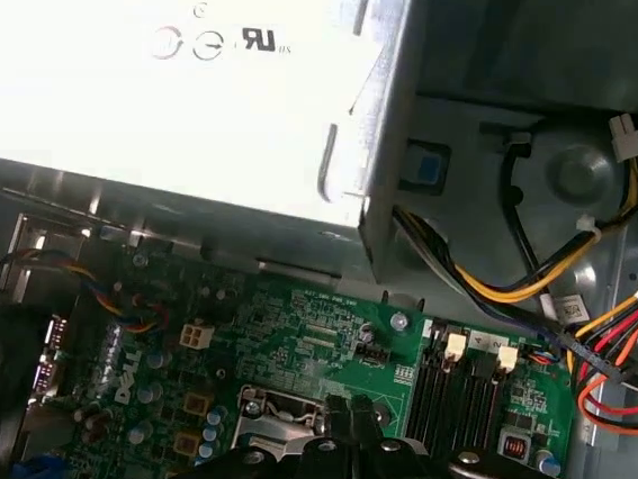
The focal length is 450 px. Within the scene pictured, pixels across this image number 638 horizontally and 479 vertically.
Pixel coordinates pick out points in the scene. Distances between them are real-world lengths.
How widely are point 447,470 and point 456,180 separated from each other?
0.508 feet

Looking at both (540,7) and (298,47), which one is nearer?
(298,47)

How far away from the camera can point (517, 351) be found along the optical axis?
0.180 metres

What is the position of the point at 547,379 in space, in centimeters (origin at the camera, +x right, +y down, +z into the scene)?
(10.1, 6.2, 19.4)

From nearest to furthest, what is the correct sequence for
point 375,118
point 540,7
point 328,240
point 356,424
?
point 375,118 → point 328,240 → point 356,424 → point 540,7

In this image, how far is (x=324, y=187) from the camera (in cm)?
7.2

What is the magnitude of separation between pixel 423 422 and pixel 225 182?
16.2 centimetres

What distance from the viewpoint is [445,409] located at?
0.637ft

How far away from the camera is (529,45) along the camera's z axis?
17.1 cm

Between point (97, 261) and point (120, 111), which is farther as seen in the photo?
point (97, 261)

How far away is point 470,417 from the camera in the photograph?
0.628 ft

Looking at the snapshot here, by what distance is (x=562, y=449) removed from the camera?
189mm

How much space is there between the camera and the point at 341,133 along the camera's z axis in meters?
0.073

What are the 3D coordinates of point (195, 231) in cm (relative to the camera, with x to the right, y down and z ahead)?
(-4.6, -0.3, 16.5)

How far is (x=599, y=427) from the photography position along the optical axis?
0.192 m

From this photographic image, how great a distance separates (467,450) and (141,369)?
0.172 metres

